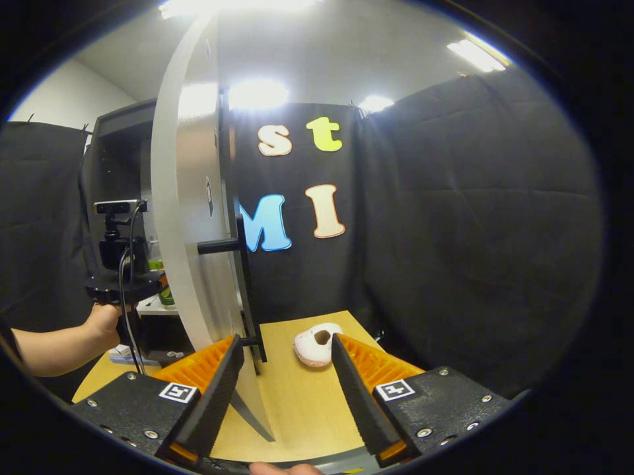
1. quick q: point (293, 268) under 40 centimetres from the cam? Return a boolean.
false
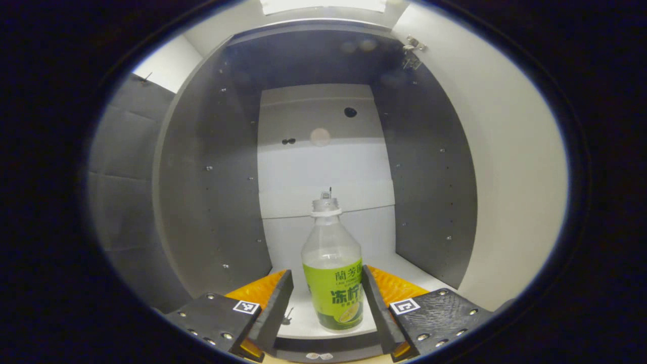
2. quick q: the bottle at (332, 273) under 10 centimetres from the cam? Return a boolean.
false
